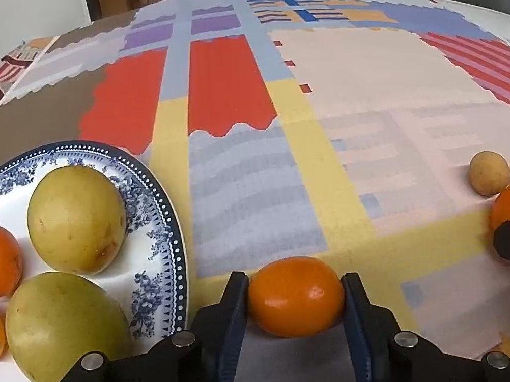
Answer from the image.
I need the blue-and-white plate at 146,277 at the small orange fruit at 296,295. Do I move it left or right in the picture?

right

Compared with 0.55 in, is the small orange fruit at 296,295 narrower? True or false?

false

